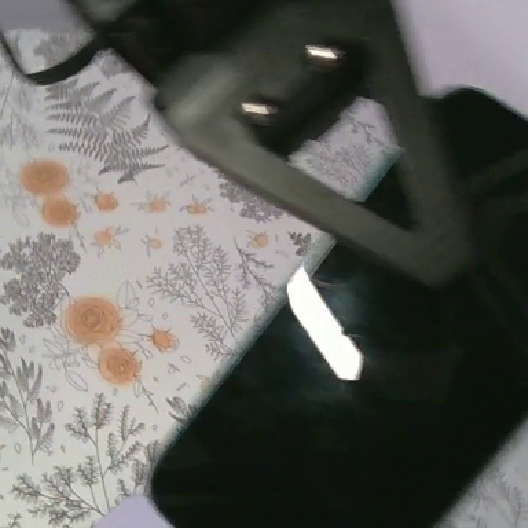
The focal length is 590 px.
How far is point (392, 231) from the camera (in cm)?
14.8
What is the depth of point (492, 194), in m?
0.148
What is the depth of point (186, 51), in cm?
14.6
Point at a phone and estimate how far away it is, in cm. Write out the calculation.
Pixel: (395, 371)
Endpoints: (297, 274), (504, 440)
Size in the image = √((504 - 297)² + (440 - 274)²) = 265 px
True size ≈ 6.7 cm
Distance = focal length × true size / size in the image = 590 × 6.7 / 265 = 14.9 cm
